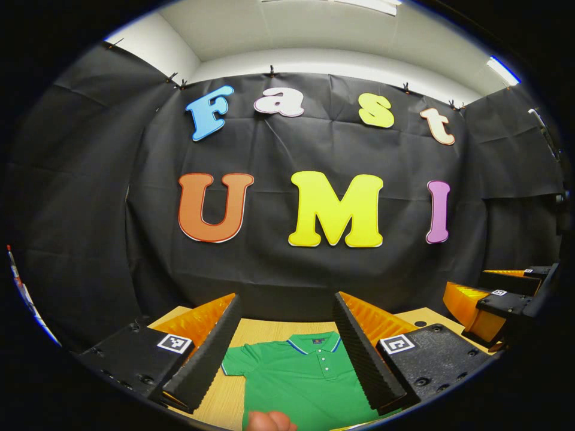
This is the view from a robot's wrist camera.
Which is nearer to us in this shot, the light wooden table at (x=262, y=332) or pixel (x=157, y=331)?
Closer: pixel (x=157, y=331)
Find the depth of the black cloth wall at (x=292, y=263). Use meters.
That's 0.625 m.
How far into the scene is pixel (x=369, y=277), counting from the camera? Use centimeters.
Close to 60.4 cm.
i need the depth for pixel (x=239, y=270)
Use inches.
It's about 24.8 in away.
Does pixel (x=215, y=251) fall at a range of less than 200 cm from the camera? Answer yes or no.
yes
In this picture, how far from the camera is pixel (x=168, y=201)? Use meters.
Estimated at 0.669 m.
